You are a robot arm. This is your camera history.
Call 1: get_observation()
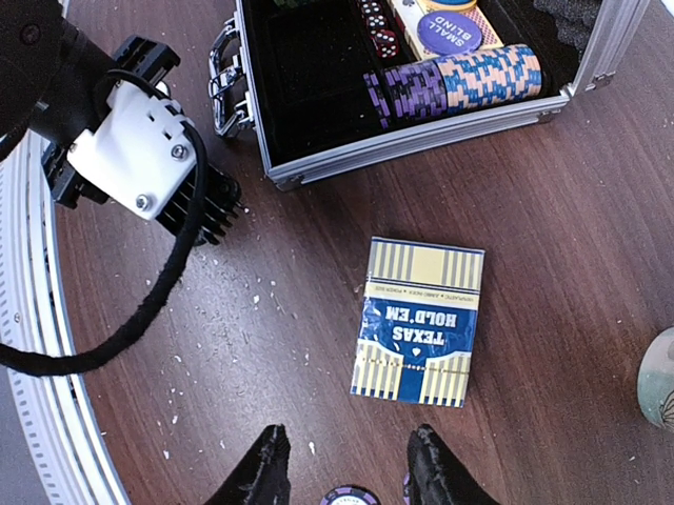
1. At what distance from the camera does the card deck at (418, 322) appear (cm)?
Estimated at 19.1 centimeters.
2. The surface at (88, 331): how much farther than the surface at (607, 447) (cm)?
Roughly 7.1 centimeters farther from the camera.
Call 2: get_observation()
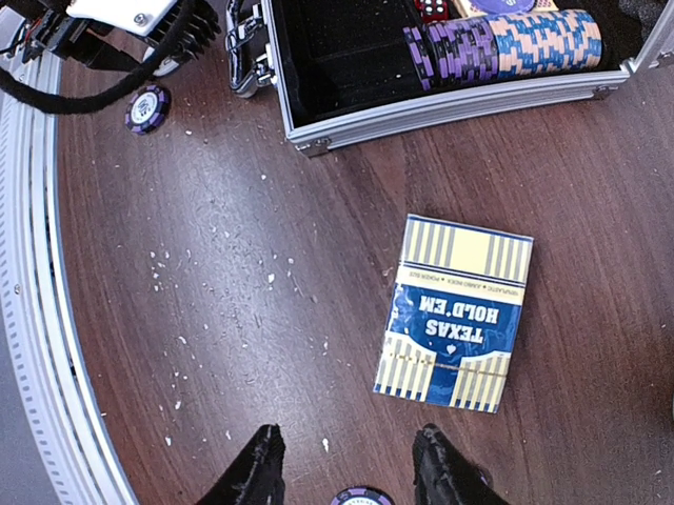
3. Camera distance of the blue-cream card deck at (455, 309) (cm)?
Roughly 16.3 centimeters from the viewpoint.
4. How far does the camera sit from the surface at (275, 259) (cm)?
Roughly 20.5 centimeters from the viewpoint.
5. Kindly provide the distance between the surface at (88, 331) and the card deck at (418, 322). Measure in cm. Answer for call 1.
Just about 26.4 centimeters.
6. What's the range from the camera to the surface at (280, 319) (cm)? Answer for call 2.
The surface at (280, 319) sits about 20.1 centimeters away.
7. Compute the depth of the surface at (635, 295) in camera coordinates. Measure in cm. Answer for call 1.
Estimated at 19.0 centimeters.
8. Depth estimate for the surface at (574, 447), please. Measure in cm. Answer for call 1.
Its depth is about 17.9 centimeters.
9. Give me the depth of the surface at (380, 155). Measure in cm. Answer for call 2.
The camera is 20.0 centimeters from the surface at (380, 155).
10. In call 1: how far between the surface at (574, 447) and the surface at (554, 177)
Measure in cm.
I get 18.6 centimeters.
